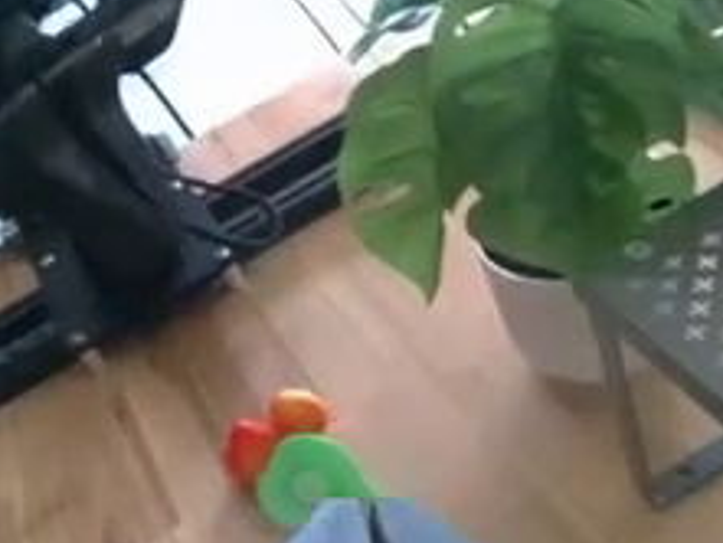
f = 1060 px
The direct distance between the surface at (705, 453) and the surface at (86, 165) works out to 295 mm.
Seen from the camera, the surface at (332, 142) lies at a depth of 755 mm.
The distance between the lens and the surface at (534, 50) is 377 mm.
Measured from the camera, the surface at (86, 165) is 375 mm away.
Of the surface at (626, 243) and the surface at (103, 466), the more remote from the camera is the surface at (103, 466).
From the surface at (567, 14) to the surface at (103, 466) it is 375 mm.
